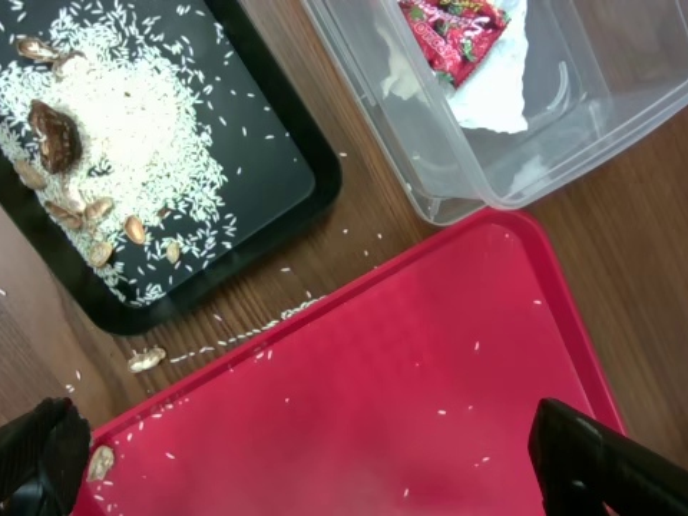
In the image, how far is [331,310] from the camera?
355 mm

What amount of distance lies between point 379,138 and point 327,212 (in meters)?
0.068

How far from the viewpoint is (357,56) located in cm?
33.8

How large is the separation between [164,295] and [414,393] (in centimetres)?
21.0

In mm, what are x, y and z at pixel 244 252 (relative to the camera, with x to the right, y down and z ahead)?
(-72, -4, 332)

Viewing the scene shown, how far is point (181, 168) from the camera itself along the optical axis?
12.48 inches

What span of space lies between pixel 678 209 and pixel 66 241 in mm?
504

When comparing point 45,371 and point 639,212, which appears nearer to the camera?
point 45,371

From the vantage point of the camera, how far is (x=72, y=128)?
296 mm

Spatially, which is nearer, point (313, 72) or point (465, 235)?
point (313, 72)

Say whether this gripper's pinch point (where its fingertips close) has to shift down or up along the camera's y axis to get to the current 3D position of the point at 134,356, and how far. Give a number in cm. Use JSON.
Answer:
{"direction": "down", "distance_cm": 3.6}

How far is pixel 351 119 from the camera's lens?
34.7 cm

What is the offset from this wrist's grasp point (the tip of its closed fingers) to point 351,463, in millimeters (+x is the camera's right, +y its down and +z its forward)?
(14, 129, 275)

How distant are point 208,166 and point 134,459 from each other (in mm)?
218

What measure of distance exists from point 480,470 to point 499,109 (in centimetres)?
29.5

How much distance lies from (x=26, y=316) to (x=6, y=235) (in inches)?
2.20

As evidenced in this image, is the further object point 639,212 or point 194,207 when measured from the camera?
point 639,212

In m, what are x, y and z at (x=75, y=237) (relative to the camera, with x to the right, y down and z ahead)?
(-0.183, -0.014, 0.302)

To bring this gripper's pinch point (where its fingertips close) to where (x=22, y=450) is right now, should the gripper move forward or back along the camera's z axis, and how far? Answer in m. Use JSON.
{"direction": "back", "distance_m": 0.023}

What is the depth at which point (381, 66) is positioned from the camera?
0.334 meters

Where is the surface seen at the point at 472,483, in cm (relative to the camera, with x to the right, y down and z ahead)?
(10.8, 19.1, 40.0)

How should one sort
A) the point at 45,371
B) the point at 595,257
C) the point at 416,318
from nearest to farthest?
the point at 45,371
the point at 416,318
the point at 595,257

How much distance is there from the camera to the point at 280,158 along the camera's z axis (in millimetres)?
334

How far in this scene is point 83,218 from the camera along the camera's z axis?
0.993 ft

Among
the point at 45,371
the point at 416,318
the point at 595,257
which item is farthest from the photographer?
the point at 595,257

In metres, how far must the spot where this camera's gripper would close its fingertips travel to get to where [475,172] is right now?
0.202

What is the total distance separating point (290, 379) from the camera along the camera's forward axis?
1.150ft
